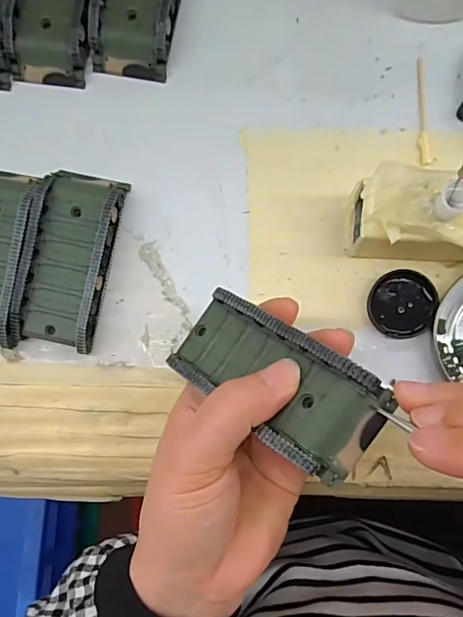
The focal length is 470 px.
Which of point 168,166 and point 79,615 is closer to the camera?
point 79,615

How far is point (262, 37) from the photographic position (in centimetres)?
30.0

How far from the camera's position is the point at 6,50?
0.291 metres

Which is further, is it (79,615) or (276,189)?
(276,189)

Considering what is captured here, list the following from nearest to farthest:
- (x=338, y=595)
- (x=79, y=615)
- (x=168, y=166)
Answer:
1. (x=79, y=615)
2. (x=338, y=595)
3. (x=168, y=166)

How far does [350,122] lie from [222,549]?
237 millimetres

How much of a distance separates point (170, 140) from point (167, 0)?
6.7 cm

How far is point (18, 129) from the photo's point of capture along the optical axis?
0.995 ft

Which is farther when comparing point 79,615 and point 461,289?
point 461,289

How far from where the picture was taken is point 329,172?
27.9cm

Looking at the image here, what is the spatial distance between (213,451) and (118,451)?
0.103 meters

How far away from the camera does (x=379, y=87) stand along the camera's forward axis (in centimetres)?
28.8

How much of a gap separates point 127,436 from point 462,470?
174 mm

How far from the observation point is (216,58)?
0.298m

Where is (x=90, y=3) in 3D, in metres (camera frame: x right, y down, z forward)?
(-0.077, -0.161, 0.289)

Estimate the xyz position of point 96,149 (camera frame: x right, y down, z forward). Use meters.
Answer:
(-0.079, -0.090, 0.297)

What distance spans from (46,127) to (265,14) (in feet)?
0.464

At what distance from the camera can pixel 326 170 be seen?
280 mm

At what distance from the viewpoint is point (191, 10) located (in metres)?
0.304

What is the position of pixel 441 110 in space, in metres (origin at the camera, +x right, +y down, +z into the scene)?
(0.114, -0.105, 0.282)

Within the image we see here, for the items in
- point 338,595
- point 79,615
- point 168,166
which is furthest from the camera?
point 168,166

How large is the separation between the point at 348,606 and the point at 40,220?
264 mm

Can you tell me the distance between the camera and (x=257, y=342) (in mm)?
203
